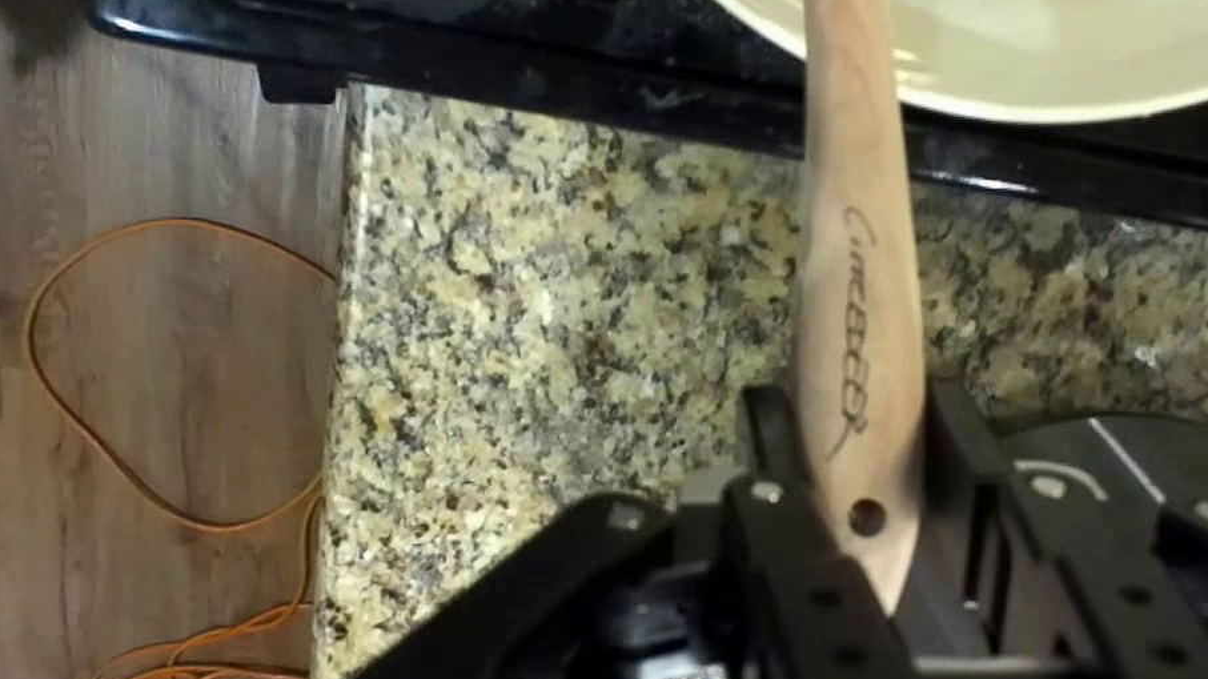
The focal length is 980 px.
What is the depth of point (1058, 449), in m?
0.356
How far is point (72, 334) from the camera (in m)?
1.259
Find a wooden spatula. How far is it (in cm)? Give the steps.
Position in the image: (858, 266)
Edge pixels: (804, 246), (915, 245)
Apparent span = sqrt((915 - 804)^2 + (246 - 245)^2) = 111 px
True span ≈ 1.9 cm
Distance = focal length * true span / apparent span = 980 * 1.9 / 111 = 16.8 cm
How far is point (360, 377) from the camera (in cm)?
39.3
